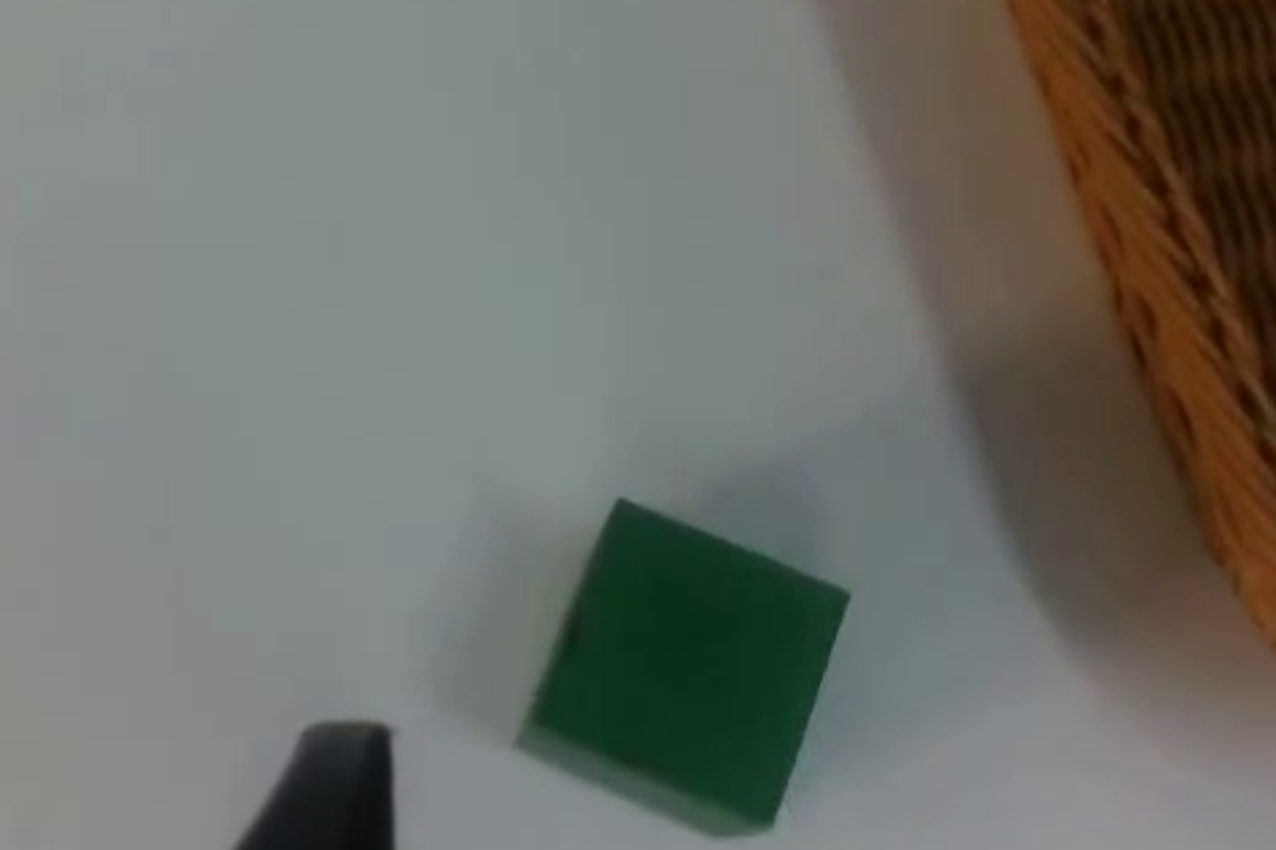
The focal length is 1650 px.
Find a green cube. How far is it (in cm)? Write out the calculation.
Pixel: (678, 694)
Opposite edges: (566, 625), (809, 722)
Size in the image = √((809 - 566)² + (722 - 625)²) = 262 px
Physical size ≈ 4.9 cm
Depth = focal length × physical size / size in the image = 1650 × 4.9 / 262 = 30.9 cm
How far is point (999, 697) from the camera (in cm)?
37.0
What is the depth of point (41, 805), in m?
0.356
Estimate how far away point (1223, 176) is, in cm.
40.2
